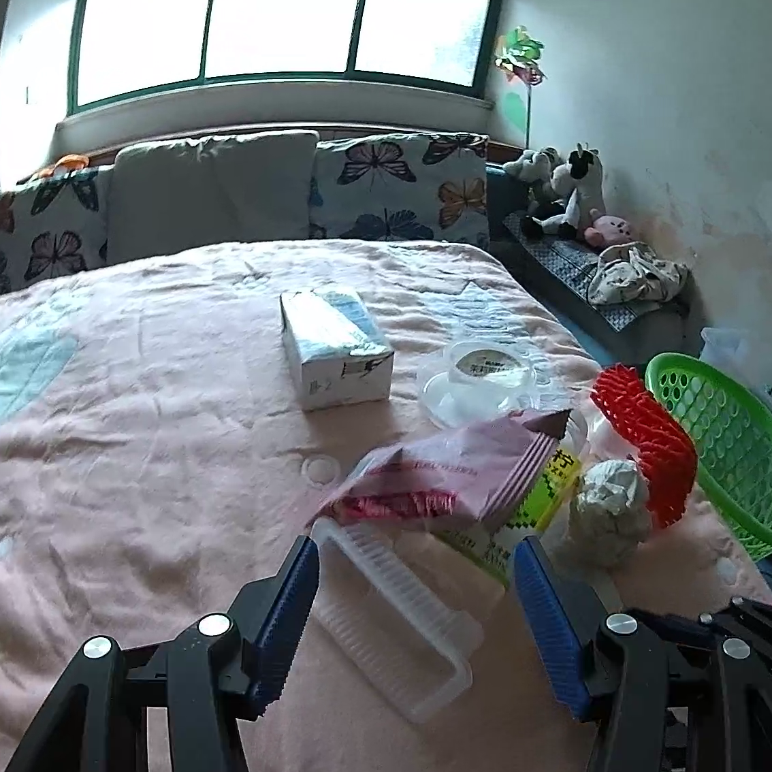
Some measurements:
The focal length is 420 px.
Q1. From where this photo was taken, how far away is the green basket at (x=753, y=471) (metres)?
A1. Its depth is about 0.420m.

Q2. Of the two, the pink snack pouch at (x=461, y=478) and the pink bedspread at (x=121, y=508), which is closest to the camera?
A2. That's the pink snack pouch.

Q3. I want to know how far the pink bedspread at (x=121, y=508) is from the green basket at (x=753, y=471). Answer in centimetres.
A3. About 66.0cm, straight-line.

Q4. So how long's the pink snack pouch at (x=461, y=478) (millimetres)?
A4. close to 92mm

